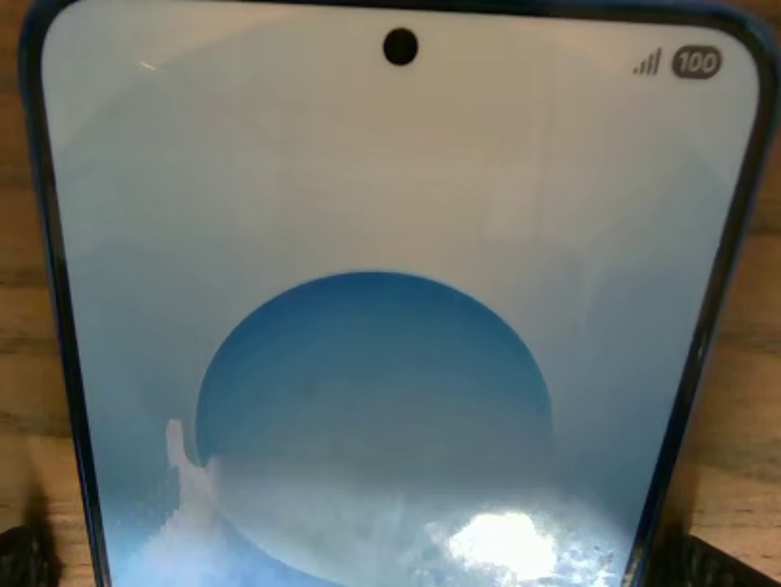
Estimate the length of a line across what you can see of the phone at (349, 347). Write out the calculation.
True size ≈ 7.6 cm
Endpoints: (62, 347), (706, 347)
Size in pixels = 706 - 62 = 644 px
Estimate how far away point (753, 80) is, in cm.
6.3
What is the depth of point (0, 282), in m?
0.078
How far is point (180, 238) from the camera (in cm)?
6.8
